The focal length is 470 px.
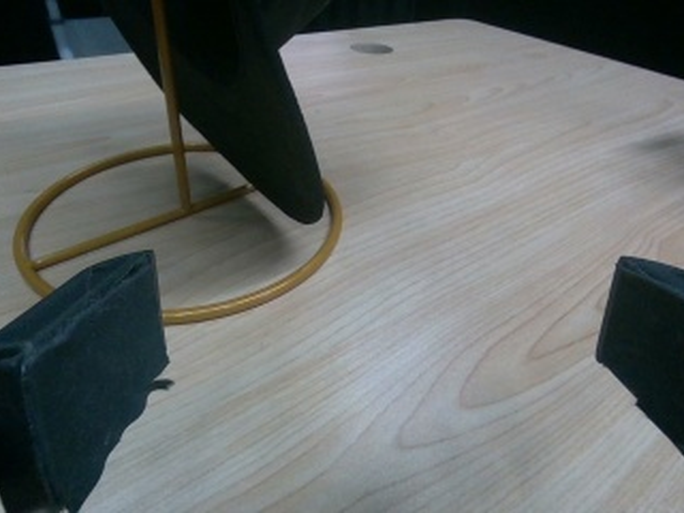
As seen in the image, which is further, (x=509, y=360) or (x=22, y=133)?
(x=22, y=133)

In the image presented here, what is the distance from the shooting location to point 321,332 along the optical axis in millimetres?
184

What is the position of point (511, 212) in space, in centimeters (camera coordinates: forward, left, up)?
(26.6, -9.7, 2.5)

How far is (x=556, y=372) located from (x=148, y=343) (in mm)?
151

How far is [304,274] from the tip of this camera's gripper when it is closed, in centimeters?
9.7

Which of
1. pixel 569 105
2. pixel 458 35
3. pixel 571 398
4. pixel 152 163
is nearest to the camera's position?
pixel 571 398

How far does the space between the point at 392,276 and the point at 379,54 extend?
15.09 inches

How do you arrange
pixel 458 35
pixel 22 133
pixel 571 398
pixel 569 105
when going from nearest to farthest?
pixel 571 398 < pixel 22 133 < pixel 569 105 < pixel 458 35

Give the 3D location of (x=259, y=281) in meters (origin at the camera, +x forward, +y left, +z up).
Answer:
(0.205, 0.036, -0.011)

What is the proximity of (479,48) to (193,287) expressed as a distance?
0.517m

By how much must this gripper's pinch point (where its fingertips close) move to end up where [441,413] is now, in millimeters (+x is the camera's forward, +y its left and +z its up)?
(45, -25, -46)

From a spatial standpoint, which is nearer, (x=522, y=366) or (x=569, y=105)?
(x=522, y=366)

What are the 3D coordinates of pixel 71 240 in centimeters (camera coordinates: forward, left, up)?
(21.9, 12.9, 0.8)

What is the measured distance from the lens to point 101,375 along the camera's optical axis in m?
0.070

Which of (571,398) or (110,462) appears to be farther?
(571,398)

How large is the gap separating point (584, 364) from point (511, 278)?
0.170 ft

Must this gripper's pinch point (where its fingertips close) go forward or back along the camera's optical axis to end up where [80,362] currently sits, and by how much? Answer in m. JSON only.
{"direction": "back", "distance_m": 0.048}

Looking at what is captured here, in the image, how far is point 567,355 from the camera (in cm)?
18.2

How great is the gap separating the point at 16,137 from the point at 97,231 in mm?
140

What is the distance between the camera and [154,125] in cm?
33.3

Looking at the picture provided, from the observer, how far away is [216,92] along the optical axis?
0.618 ft

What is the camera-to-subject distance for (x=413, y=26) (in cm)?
64.5

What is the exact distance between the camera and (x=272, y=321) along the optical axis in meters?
0.187

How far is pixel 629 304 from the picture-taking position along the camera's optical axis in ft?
0.271

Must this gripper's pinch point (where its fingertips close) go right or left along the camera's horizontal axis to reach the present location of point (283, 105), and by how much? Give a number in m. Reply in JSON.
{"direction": "left", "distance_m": 0.028}

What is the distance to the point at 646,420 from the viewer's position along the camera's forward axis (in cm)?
16.1

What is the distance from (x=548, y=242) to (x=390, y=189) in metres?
0.093
